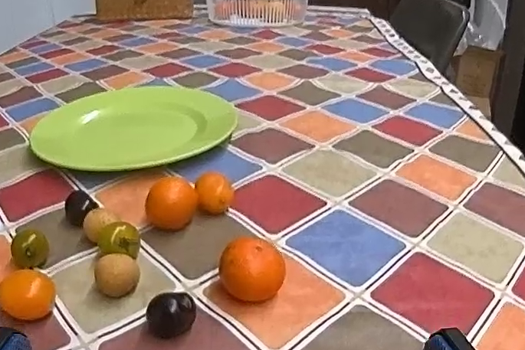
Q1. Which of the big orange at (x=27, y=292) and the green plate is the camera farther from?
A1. green plate

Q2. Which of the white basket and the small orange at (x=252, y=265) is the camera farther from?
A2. white basket

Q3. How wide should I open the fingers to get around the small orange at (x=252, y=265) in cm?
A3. 3.9

